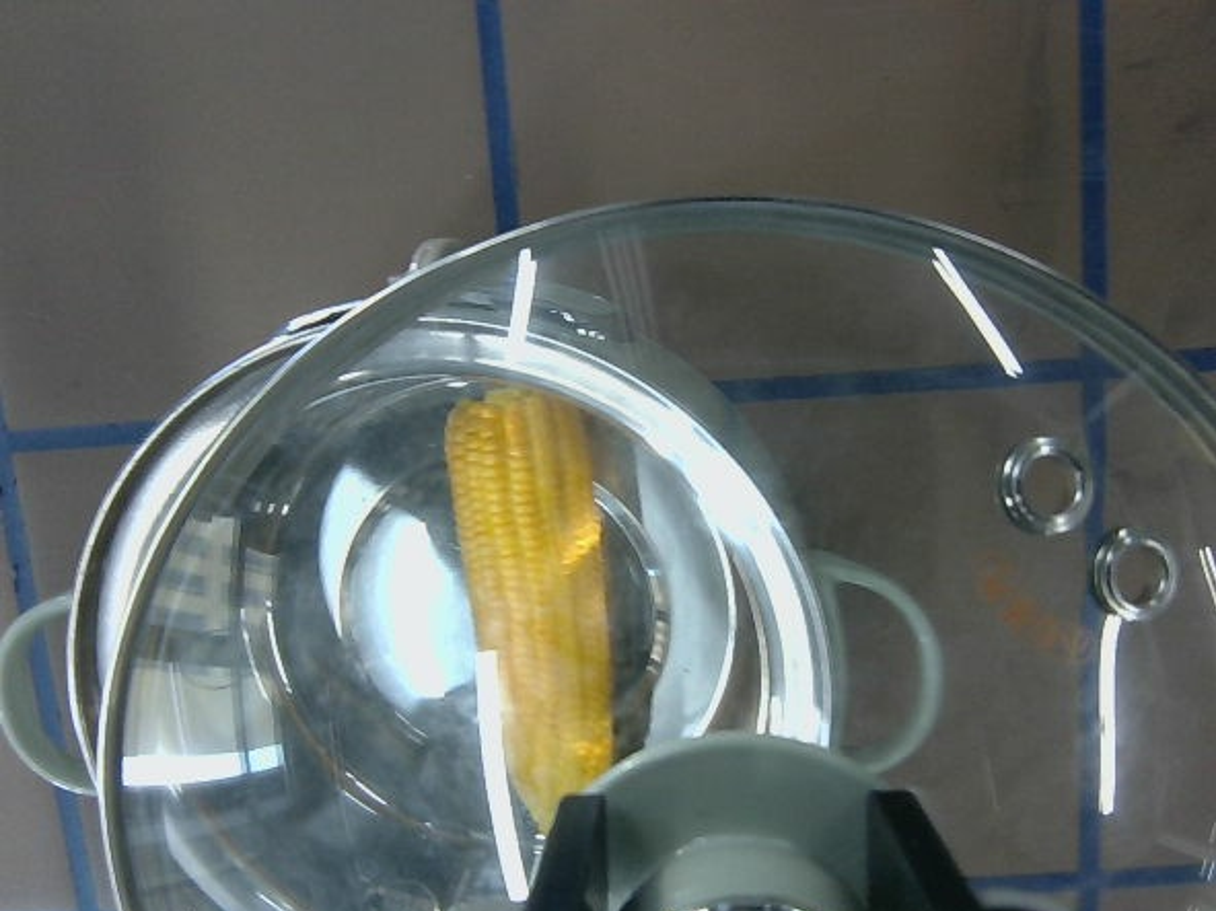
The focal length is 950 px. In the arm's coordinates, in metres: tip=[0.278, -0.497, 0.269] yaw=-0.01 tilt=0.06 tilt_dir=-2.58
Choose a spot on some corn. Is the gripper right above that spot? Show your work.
Corn: at (515, 443)
Spot straight below the gripper: (735, 844)
Gap right in the picture: about -0.060 m
Gap up in the picture: about 0.059 m
Picture right, in the arm's axes = (cos(yaw), sin(yaw)) = (cos(-0.01), sin(-0.01)) = (1.000, -0.010)
Picture up, in the arm's axes = (-sin(yaw), cos(yaw)) = (0.010, 1.000)
Move = gap right * picture right + gap up * picture up = -0.060 * (1.000, -0.010) + 0.059 * (0.010, 1.000) = (-0.059, 0.060) m
Goal = tip + move = (0.278, -0.497) + (-0.059, 0.060) = (0.219, -0.437) m
Length of the move = sqrt((-0.059)^2 + 0.060^2) = 0.084 m
Lined up (within 0.02 m)? 0.084 >= 0.02, so no
